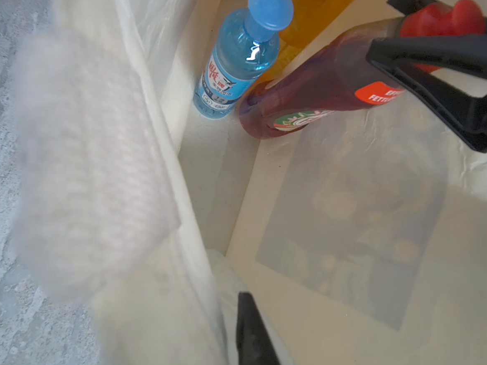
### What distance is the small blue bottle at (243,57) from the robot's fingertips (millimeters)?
Approx. 160mm

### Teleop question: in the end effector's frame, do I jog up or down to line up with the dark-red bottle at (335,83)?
Up

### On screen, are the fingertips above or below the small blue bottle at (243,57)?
Below

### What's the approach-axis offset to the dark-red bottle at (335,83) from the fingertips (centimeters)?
Approx. 11.5cm

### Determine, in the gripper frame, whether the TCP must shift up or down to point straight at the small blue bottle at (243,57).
Up

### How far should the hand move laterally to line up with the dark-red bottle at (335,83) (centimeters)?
6.9cm right

